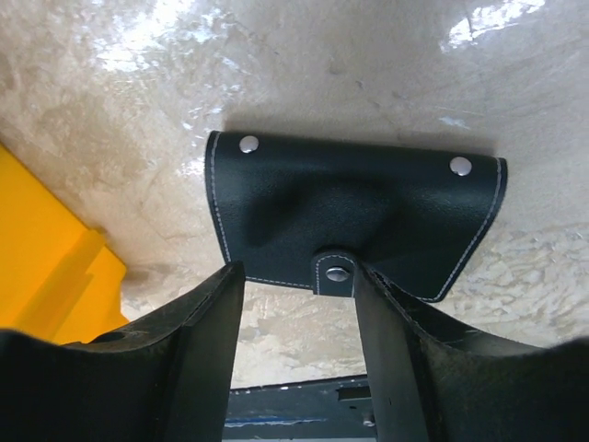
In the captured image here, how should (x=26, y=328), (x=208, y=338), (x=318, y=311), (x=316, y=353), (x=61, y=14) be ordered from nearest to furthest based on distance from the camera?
(x=208, y=338), (x=61, y=14), (x=26, y=328), (x=318, y=311), (x=316, y=353)

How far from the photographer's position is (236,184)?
5.15 inches

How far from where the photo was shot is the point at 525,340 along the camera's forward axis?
0.683 ft

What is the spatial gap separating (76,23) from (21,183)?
0.09 metres

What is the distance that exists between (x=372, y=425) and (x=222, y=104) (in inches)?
12.00

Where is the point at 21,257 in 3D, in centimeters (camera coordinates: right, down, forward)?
(-12.4, 1.4, 15.8)

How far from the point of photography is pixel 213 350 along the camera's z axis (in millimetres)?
100

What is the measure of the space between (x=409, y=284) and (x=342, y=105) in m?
0.08

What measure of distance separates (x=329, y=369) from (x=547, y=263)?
172 mm

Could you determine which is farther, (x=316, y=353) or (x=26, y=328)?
(x=316, y=353)

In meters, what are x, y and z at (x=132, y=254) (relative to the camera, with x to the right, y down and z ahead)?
(-0.099, 0.016, 0.209)

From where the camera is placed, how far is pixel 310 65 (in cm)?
11.8

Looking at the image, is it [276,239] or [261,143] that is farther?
[276,239]

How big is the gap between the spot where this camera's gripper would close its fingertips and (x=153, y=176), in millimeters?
78

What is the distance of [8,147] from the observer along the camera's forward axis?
164mm

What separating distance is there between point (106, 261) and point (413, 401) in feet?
0.61

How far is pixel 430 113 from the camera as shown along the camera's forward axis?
0.402ft

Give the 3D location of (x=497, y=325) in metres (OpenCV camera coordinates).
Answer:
(0.110, 0.056, 0.202)

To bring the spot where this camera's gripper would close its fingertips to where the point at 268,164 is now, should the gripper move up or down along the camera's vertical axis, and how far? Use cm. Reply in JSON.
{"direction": "up", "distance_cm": 3.9}

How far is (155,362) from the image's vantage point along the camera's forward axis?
0.06 meters

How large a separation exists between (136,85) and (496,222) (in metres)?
0.15

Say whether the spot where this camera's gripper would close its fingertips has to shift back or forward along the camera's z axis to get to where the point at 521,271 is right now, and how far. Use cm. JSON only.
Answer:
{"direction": "forward", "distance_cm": 1.9}

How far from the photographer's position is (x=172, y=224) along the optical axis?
184 millimetres

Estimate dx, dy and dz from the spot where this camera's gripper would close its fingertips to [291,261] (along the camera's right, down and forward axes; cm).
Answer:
(-0.3, -0.3, 0.7)

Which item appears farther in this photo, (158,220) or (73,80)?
(158,220)

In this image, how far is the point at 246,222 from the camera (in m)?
0.14

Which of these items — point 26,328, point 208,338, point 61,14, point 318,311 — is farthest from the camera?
point 318,311
